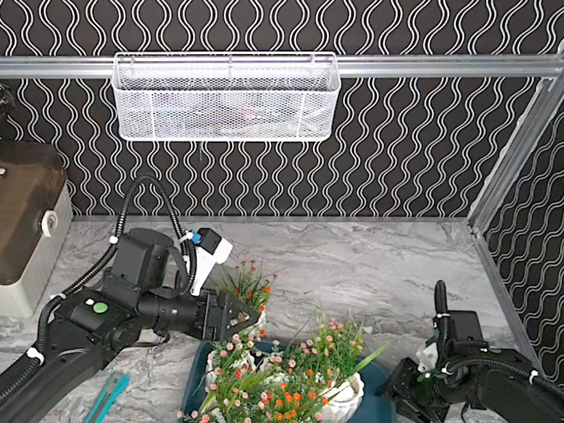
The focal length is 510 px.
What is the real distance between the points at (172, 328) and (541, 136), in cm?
89.1
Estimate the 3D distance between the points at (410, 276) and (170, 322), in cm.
68.2
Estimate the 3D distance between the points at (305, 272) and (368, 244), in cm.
17.4
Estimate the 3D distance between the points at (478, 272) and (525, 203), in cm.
17.0
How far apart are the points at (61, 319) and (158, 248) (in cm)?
13.7
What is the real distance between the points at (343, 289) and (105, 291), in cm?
64.8
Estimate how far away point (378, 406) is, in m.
0.92
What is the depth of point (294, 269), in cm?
115.0
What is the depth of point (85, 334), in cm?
54.2
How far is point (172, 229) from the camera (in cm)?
67.8
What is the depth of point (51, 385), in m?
0.50
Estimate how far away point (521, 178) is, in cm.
110.5
